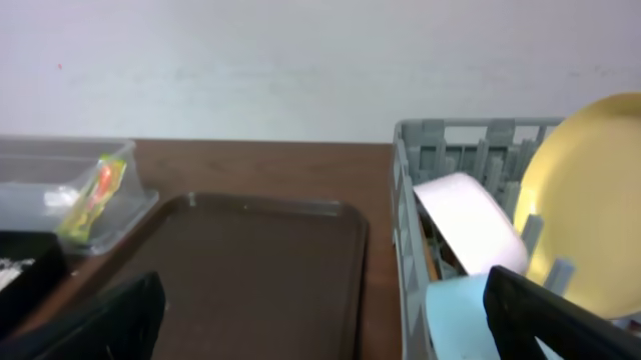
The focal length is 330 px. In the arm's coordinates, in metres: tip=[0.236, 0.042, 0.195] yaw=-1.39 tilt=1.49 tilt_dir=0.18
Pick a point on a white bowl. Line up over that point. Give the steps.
White bowl: at (471, 220)
Where the gripper would land: below the picture
Offset right in the picture ≈ 0.112 m
Offset up in the picture ≈ 0.138 m
Picture right, in the arm's axes = (cos(yaw), sin(yaw)) = (cos(-1.39), sin(-1.39)) = (0.180, -0.984)
Picture up, in the arm's axes = (-sin(yaw), cos(yaw)) = (0.984, 0.180)
Move = offset right · picture right + offset up · picture up = 0.112 · (0.180, -0.984) + 0.138 · (0.984, 0.180) = (0.156, -0.085) m
Target = tip + move = (0.236, 0.042) + (0.156, -0.085) = (0.392, -0.043) m
Length of the move = √(0.156² + (-0.085)²) = 0.178 m
Already lined up (within 0.02 m)? 0.178 ≥ 0.02, so no
